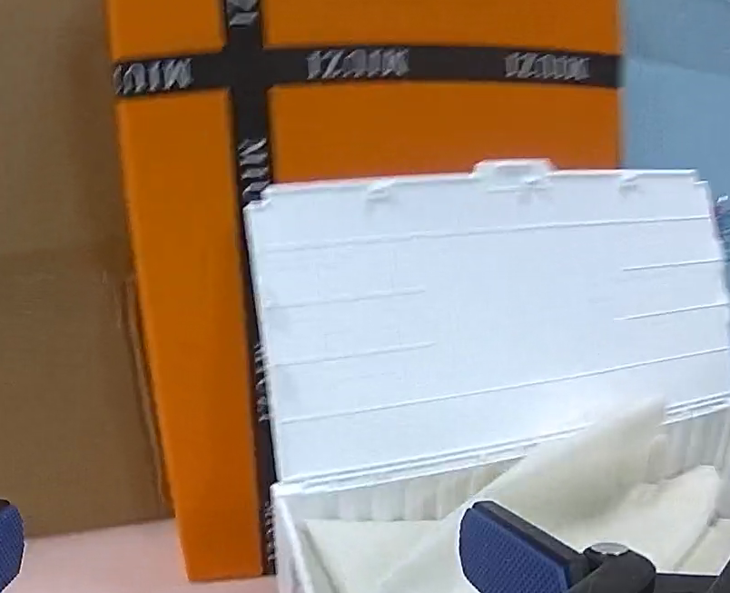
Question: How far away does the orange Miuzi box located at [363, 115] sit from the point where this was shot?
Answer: roughly 0.243 metres

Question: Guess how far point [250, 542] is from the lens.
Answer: roughly 0.298 metres

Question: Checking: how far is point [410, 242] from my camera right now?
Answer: roughly 0.243 metres

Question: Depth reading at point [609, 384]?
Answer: roughly 0.259 metres

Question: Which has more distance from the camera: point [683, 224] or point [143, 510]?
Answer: point [143, 510]

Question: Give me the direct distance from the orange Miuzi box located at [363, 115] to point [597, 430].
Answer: roughly 0.146 metres

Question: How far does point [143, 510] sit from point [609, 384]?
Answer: roughly 0.247 metres

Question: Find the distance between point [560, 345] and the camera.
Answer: roughly 0.255 metres

